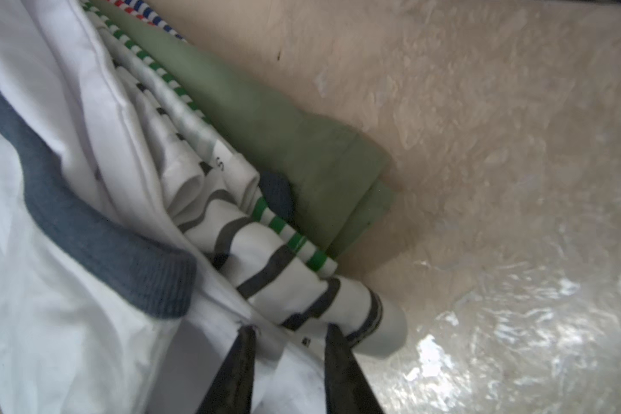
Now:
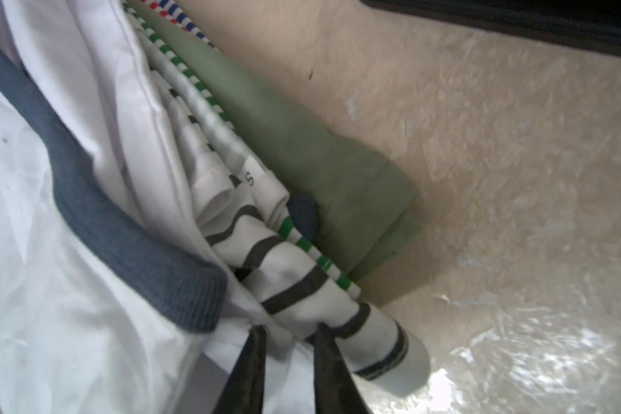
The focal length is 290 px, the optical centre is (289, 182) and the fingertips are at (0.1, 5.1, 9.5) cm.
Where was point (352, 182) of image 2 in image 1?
[323, 157]
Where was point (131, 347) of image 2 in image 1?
[106, 340]
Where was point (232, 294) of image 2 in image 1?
[206, 280]
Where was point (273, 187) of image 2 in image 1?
[242, 169]
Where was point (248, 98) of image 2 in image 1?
[217, 84]
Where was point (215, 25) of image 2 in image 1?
[181, 17]
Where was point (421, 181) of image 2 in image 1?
[393, 150]
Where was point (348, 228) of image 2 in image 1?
[321, 204]
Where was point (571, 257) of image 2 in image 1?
[545, 209]
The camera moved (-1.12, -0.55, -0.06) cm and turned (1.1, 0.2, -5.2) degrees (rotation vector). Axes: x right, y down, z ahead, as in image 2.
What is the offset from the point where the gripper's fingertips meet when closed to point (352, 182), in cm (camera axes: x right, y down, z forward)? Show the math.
In image 1: (323, 157)
Lens distortion: small
Without the rotation = (323, 157) rotated by (-1.1, -0.2, 5.2) degrees = (324, 166)
Disparity in x = 324 - 352 = -28 px
Pixels from centre = 324 - 289 = 35 px
Depth = (focal length * move right - pixels from centre * move ahead) / disparity = (290 * (-1.12) - 35 * (-0.06)) / (-28) = (-324.8 - (-2.1)) / (-28) = -322.7 / (-28) = 11.5 cm
Right of the camera = (x - centre x) * depth / focal length = (352 - 289) * 11.5 / 290 = 2.5 cm
Down from the camera = (y - centre y) * depth / focal length = (182 - 182) * 11.5 / 290 = 0.0 cm
From the fingertips = (right, down, depth) - fingertips = (2.5, 0.0, 11.5) - (0.1, 5.1, 9.5) = (2.4, -5.1, 2.0) cm
Would the fingertips close on that exact spot? no
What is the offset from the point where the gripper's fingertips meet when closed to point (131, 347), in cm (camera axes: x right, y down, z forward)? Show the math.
In image 1: (106, 340)
Lens distortion: small
Without the rotation = (106, 340) rotated by (-1.1, -0.2, 5.2) degrees = (89, 330)
Disparity in x = 89 - 131 = -42 px
Pixels from centre = 89 - 289 = -200 px
Depth = (focal length * move right - pixels from centre * move ahead) / disparity = (290 * (-1.12) - (-200) * (-0.06)) / (-42) = (-324.8 - 12) / (-42) = -336.8 / (-42) = 8.0 cm
Right of the camera: about -4.4 cm
Down from the camera: about 4.3 cm
From the fingertips = (right, down, depth) - fingertips = (-4.4, 4.3, 8.0) - (0.1, 5.1, 9.5) = (-4.5, -0.8, -1.5) cm
Would the fingertips close on that exact spot? maybe
